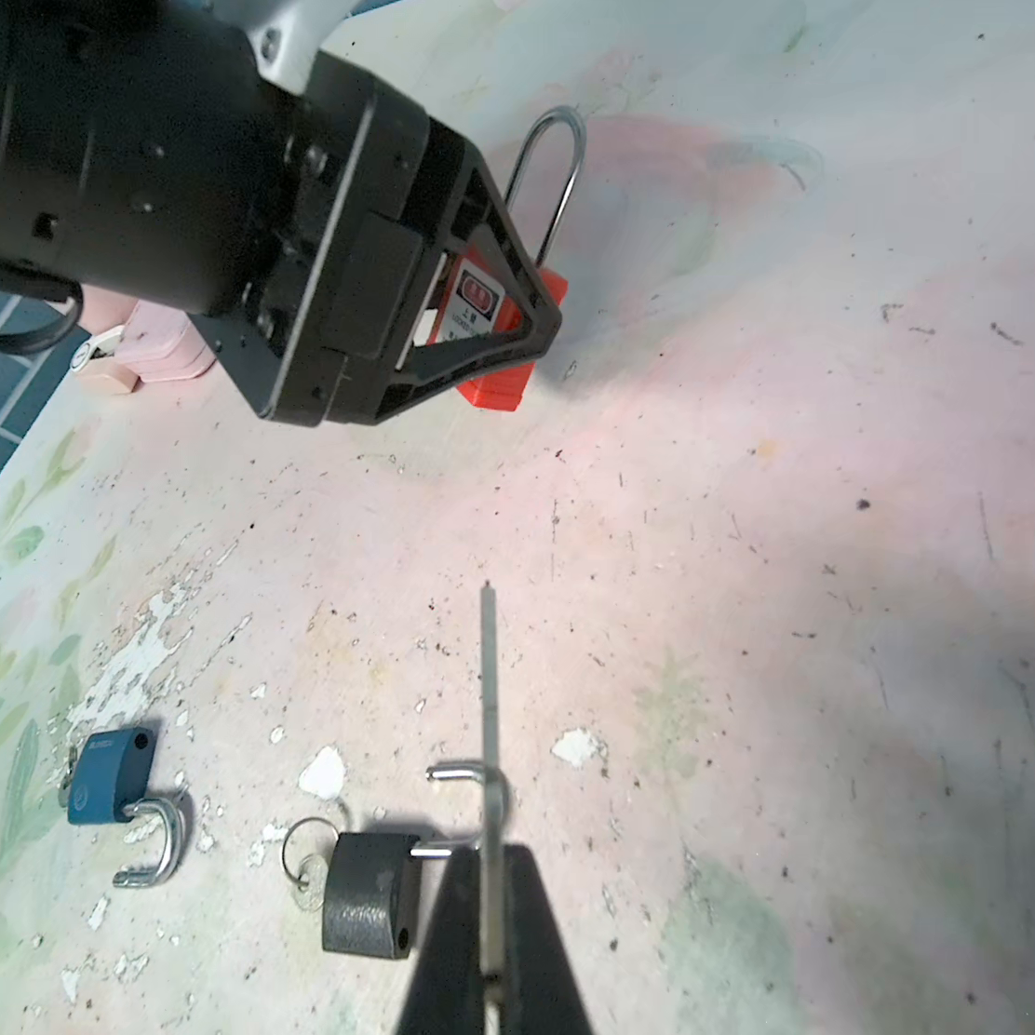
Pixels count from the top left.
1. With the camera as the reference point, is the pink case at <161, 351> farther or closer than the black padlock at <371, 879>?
farther
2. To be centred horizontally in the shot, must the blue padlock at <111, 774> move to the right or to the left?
right
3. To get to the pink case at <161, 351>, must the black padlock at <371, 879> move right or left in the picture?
left
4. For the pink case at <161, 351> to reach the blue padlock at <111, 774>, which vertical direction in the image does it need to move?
down
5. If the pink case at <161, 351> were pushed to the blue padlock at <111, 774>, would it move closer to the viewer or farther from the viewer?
closer
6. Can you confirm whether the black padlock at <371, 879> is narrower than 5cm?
yes
